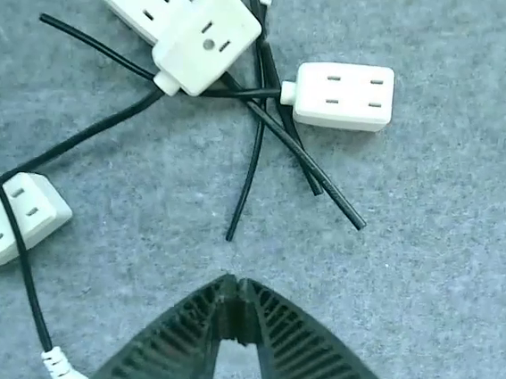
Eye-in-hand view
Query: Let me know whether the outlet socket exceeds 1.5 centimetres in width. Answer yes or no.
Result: Yes
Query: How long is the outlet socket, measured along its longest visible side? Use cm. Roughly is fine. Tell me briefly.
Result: Physically, the outlet socket is about 6 centimetres in length.
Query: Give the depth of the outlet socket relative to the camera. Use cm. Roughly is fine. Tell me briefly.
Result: The outlet socket is at a depth of 21 centimetres.
